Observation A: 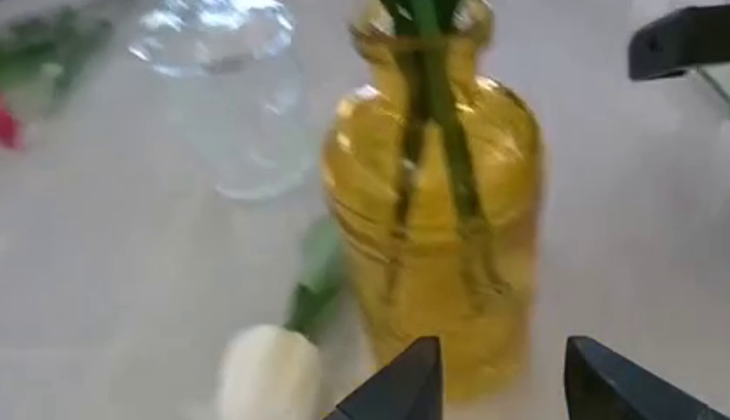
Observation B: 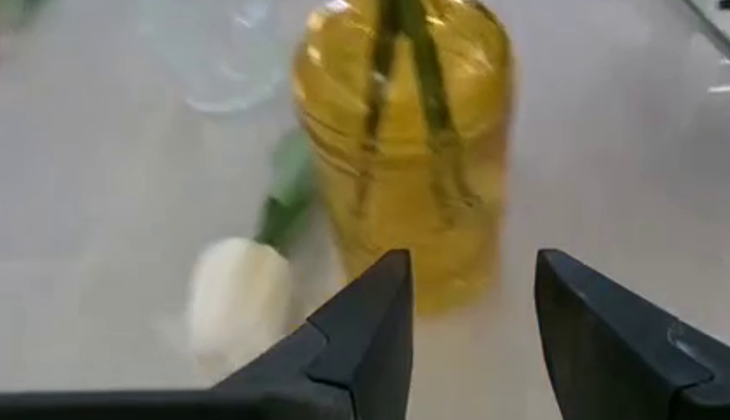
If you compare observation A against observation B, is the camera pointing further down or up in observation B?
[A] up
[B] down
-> B
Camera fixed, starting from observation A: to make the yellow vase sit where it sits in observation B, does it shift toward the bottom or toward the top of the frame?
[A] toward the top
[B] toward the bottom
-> A
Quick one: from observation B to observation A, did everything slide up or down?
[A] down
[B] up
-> A
